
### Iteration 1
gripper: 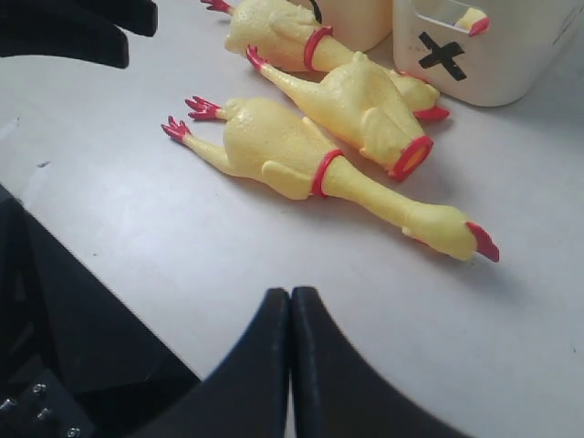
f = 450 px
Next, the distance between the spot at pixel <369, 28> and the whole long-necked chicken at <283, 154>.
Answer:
224 millimetres
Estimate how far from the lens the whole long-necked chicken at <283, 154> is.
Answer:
409 millimetres
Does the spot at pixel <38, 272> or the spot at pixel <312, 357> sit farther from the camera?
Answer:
the spot at pixel <38, 272>

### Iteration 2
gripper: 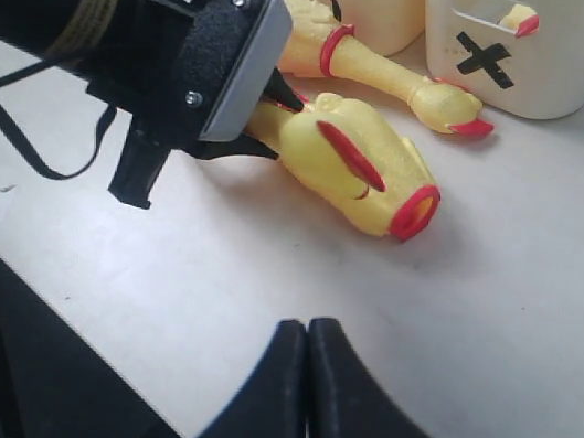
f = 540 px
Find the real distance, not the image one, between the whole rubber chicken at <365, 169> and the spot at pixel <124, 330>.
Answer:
222 millimetres
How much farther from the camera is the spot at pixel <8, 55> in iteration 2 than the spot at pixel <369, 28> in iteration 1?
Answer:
149 millimetres
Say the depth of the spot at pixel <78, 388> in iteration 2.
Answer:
529 millimetres
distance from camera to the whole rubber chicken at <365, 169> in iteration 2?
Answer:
380 millimetres
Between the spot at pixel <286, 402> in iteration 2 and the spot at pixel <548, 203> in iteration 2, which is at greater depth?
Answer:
the spot at pixel <548, 203> in iteration 2
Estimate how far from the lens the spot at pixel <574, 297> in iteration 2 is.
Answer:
384 millimetres
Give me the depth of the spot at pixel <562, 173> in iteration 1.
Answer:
425 millimetres
